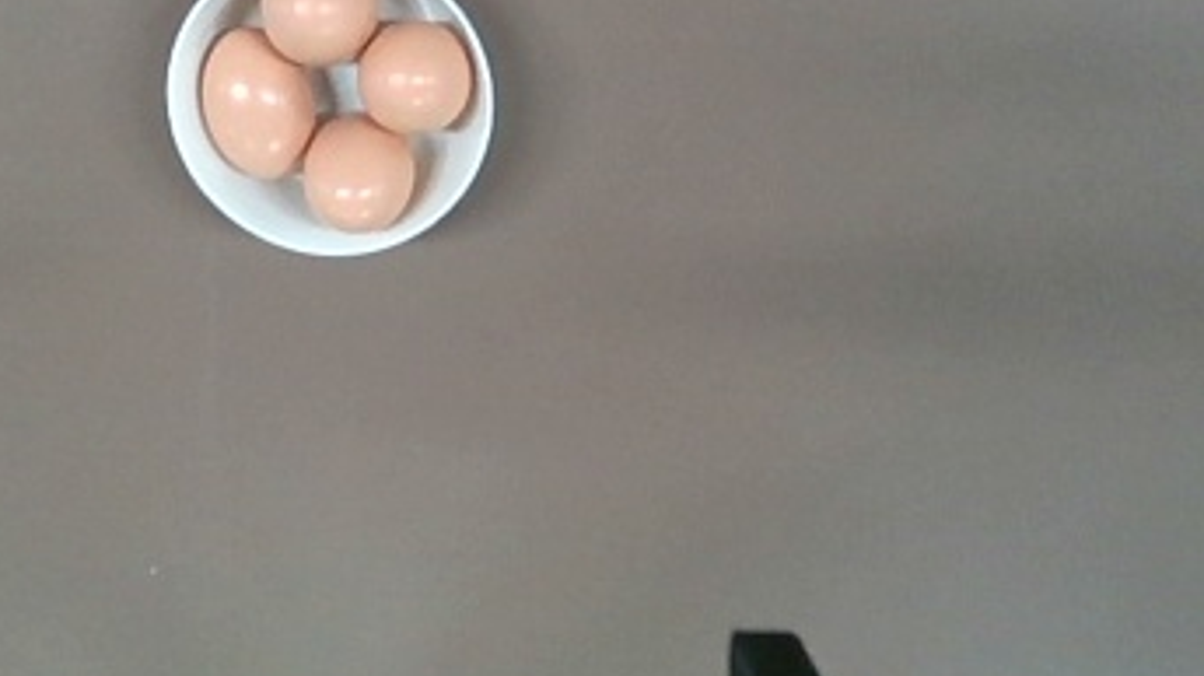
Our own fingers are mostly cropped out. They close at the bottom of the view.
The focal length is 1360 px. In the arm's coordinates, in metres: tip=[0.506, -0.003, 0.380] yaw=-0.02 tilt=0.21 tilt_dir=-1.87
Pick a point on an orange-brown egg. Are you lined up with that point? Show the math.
Orange-brown egg: at (358, 162)
Going straight down, the gripper lands at: (446, 35)
Error right in the picture: about -0.032 m
Error up in the picture: about -0.044 m
Picture right, in the arm's axes = (cos(yaw), sin(yaw)) = (cos(-0.02), sin(-0.02)) = (1.000, -0.020)
Picture up, in the arm's axes = (-sin(yaw), cos(yaw)) = (0.020, 1.000)
Move = error right * picture right + error up * picture up = -0.032 * (1.000, -0.020) + (-0.044) * (0.020, 1.000) = (-0.033, -0.043) m
Target = tip + move = (0.506, -0.003) + (-0.033, -0.043) = (0.473, -0.046) m
Length of the move = sqrt((-0.033)^2 + (-0.043)^2) = 0.054 m
Lined up (within 0.02 m)? 0.054 >= 0.02, so no
